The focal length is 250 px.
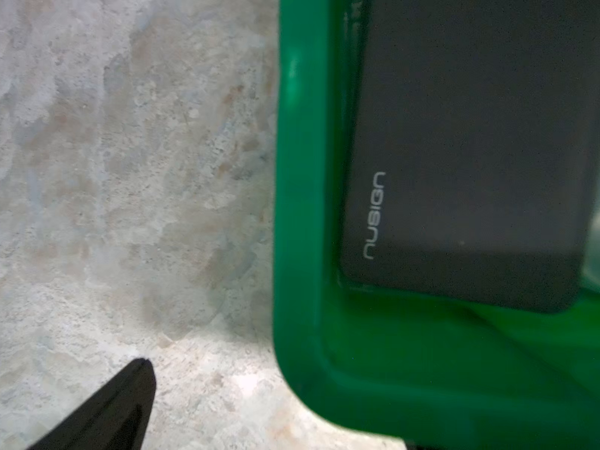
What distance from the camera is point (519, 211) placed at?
0.084 m

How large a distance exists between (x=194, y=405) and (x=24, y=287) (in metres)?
0.128

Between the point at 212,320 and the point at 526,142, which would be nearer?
the point at 526,142

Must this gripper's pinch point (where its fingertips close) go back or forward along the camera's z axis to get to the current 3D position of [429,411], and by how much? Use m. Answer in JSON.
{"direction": "back", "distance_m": 0.039}

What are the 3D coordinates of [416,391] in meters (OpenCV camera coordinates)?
(0.024, 0.033, 0.056)

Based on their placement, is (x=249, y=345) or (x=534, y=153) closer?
(x=534, y=153)

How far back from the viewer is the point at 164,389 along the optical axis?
0.128 m

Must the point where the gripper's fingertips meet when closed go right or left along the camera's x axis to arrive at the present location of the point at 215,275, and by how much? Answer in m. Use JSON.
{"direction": "left", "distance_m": 0.033}

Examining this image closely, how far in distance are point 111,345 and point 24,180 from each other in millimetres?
110

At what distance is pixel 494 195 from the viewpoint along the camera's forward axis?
0.277 ft

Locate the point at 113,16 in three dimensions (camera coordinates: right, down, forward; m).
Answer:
(-0.104, -0.108, 0.130)

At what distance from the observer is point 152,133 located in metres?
0.128

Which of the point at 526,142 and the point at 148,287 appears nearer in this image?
the point at 526,142

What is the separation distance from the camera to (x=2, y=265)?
5.57 inches

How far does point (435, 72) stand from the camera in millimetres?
86

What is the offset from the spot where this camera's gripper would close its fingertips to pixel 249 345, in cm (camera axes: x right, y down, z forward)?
(-1.5, 0.5, 2.8)

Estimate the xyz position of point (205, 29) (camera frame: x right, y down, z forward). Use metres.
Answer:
(-0.048, -0.092, 0.124)

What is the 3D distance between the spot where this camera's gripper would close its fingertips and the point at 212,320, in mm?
47

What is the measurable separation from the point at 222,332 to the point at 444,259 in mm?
102

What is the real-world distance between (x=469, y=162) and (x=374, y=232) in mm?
35

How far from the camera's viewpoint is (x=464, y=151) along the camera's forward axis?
85 millimetres

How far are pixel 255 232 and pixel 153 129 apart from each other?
0.077 m

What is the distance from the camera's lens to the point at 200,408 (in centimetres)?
12.6

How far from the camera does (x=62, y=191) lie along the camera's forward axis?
13.5cm

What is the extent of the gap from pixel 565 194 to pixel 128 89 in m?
0.187
